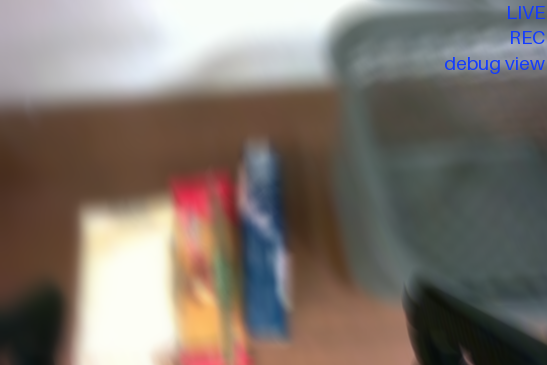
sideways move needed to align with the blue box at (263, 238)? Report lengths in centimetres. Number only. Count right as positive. 2.2
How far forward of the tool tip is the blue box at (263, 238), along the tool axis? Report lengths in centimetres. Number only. 29.6
